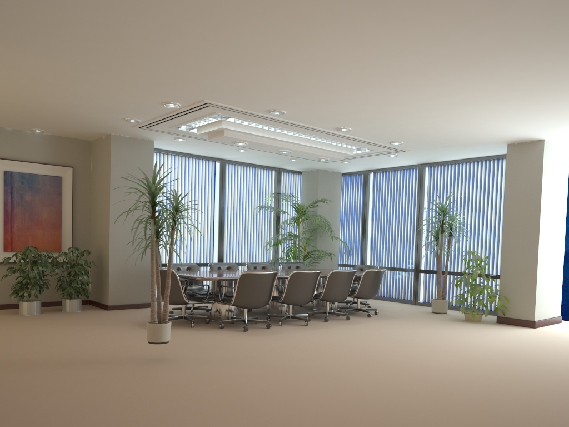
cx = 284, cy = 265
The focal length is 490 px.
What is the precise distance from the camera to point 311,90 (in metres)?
5.70

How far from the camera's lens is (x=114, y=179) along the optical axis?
8.45 m

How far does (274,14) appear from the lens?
3.82m

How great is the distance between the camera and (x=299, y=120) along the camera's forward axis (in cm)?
712

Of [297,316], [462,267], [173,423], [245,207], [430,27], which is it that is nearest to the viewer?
[173,423]

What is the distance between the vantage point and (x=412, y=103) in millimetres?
6087

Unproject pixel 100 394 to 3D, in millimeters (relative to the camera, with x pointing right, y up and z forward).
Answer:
(-1491, -1042, 3966)

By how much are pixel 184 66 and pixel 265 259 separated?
6.98 meters

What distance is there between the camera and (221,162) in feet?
34.9

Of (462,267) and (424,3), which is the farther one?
(462,267)

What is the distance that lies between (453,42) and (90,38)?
10.5ft

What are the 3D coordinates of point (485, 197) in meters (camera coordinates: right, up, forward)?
(3.93, 1.33, 9.57)

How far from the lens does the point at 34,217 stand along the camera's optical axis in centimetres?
848

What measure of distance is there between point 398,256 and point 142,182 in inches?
296

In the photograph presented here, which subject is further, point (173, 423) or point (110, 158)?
point (110, 158)

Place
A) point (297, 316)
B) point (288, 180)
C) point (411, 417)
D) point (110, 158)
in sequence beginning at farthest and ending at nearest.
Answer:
point (288, 180) > point (110, 158) > point (297, 316) > point (411, 417)

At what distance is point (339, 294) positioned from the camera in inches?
317

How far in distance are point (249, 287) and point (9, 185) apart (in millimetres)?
4620

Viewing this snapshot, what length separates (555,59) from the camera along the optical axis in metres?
4.54

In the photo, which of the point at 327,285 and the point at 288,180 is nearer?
the point at 327,285

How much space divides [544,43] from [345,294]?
15.7 ft

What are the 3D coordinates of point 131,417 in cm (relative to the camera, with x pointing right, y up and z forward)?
(-109, -108, 349)

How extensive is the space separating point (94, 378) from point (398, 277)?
7986 mm
